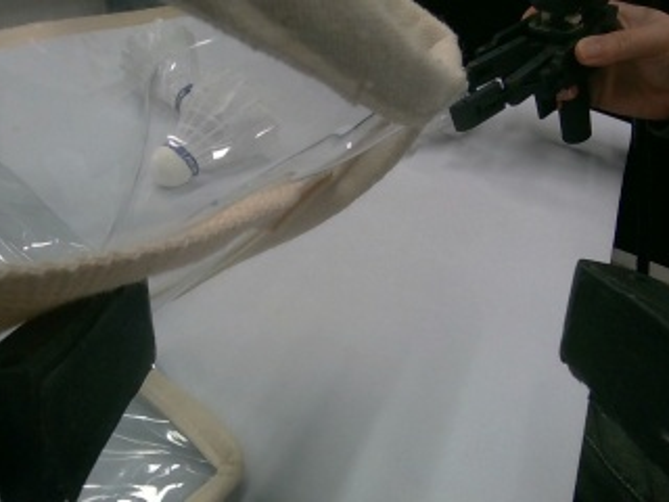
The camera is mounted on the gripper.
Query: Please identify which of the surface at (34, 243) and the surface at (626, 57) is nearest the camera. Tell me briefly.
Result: That's the surface at (34, 243).
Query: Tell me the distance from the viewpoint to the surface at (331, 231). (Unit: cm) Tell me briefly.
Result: 27.0 cm.
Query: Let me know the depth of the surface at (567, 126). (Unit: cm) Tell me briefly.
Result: Its depth is about 38.4 cm.
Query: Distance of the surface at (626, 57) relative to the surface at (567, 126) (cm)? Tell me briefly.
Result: 6.4 cm
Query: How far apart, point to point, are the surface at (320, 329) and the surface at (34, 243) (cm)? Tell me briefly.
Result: I get 14.7 cm.
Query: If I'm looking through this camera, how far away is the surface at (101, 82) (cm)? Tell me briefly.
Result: It's roughly 35.4 cm from the lens.
